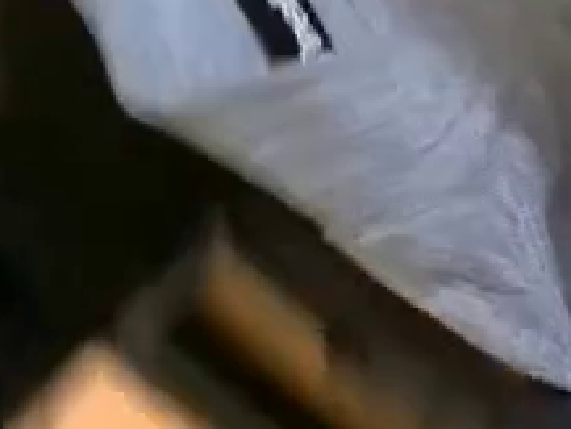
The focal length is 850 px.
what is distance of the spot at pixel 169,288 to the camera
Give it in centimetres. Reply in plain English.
Its depth is about 18.6 cm.
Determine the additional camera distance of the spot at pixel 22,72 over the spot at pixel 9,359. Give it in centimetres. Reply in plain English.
By about 4.2 cm.
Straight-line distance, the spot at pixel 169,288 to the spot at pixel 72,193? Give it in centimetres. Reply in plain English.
About 3.5 cm.
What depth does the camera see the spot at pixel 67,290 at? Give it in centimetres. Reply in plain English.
Depth: 15.2 cm.
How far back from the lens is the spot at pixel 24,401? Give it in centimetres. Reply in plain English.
Estimated at 15.1 cm.
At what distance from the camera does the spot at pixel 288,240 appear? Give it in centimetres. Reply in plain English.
Approximately 18.6 cm.
